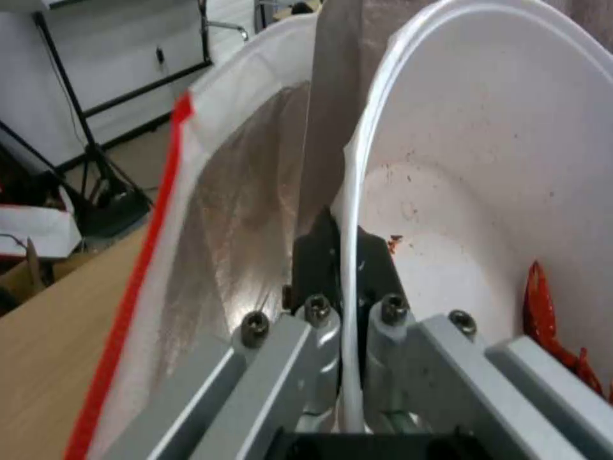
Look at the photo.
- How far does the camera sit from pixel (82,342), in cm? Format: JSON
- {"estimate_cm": 41.0}
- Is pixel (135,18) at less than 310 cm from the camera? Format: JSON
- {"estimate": true}
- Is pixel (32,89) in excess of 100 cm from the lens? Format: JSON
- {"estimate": true}
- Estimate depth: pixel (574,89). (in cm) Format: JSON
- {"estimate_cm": 18.8}
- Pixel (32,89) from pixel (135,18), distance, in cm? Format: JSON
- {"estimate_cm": 81.4}
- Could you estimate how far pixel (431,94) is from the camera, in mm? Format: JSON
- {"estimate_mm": 200}
